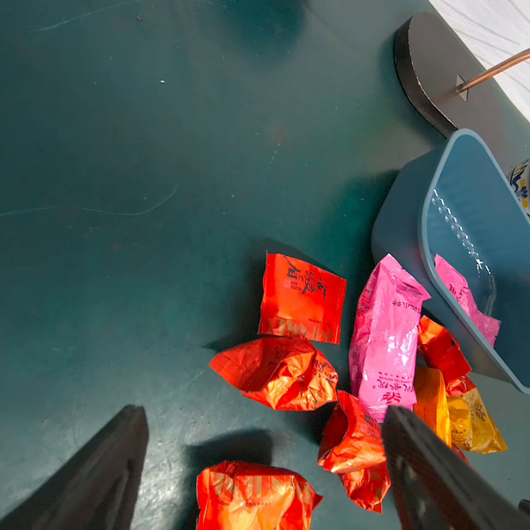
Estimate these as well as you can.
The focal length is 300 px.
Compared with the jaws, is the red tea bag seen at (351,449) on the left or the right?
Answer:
Right
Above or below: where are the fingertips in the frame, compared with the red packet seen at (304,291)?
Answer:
Below
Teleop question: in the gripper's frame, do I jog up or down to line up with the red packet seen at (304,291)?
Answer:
Down
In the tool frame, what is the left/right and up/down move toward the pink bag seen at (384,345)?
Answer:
89 mm right, 69 mm down
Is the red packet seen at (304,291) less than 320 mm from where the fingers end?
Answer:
Yes
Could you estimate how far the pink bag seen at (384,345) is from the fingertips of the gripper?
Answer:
159 mm
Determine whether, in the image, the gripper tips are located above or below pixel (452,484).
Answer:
Above
